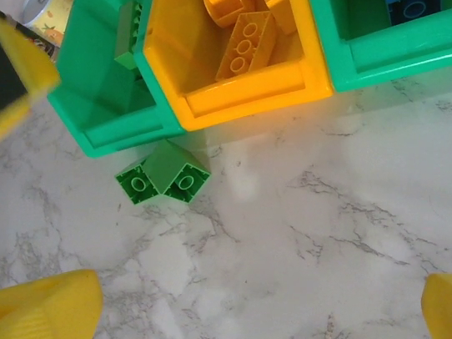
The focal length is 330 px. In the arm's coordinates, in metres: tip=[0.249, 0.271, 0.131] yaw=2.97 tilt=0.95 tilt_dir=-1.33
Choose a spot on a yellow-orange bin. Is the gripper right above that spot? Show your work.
Yellow-orange bin: at (243, 102)
Where the gripper would land: (362, 298)
Error right in the image ≈ -0.058 m
Error up in the image ≈ 0.127 m
Image right, in the arm's axes = (cos(yaw), sin(yaw)) = (cos(2.97), sin(2.97)) = (-0.985, 0.171)
Image up, in the arm's axes = (-sin(yaw), cos(yaw)) = (-0.171, -0.985)
Move = error right × image right + error up × image up = -0.058 × (-0.985, 0.171) + 0.127 × (-0.171, -0.985) = (0.035, -0.135) m
Goal = tip + move = (0.249, 0.271) + (0.035, -0.135) = (0.284, 0.136) m
Length of the move = √(0.035² + (-0.135)²) = 0.139 m
Lined up (within 0.02 m)? 0.139 ≥ 0.02, so no
